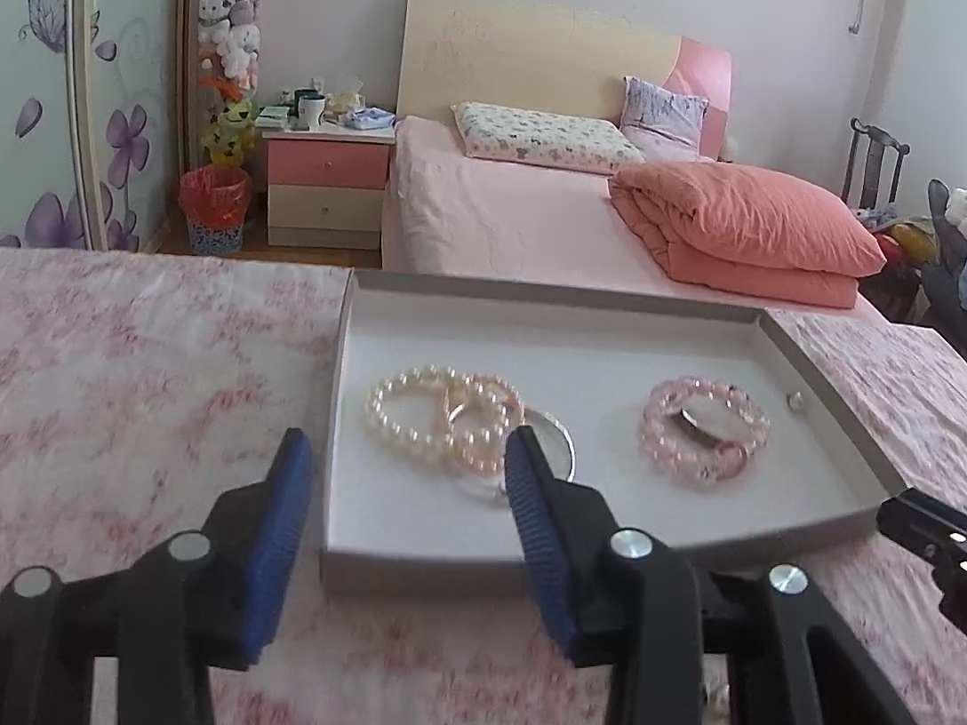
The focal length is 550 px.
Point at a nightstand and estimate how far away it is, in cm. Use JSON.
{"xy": [331, 172], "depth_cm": 189.7}
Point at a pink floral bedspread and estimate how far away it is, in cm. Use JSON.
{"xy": [59, 410], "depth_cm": 25.2}
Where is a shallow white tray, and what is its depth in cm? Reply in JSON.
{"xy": [404, 529], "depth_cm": 22.4}
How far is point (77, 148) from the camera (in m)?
1.254
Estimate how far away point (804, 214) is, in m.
1.110
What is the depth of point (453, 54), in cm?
197.2
